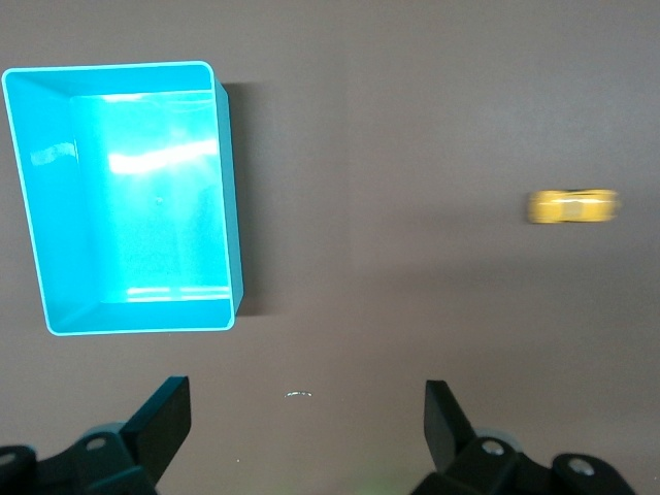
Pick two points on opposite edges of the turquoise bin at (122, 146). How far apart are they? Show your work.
True span ≈ 32.3 cm
Opposite edges: (113, 65), (134, 331)
Span in pixels = √((134 − 113)² + (331 − 65)²) = 267 px
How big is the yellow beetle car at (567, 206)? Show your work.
True span ≈ 13.5 cm
Opposite edges: (528, 207), (618, 205)
Span in pixels = √((618 − 528)² + (207 − 205)²) = 90 px
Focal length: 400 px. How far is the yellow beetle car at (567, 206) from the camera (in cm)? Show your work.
Distance from the camera = focal length × true span ÷ span in pixels = 400 × 13.5 ÷ 90 = 60.0 cm
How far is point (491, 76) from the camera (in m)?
0.546
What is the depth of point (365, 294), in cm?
60.5
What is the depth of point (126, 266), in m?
0.595
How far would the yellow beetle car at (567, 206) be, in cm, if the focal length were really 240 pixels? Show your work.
Distance from the camera = focal length × true span ÷ span in pixels = 240 × 13.5 ÷ 90 = 36.0 cm
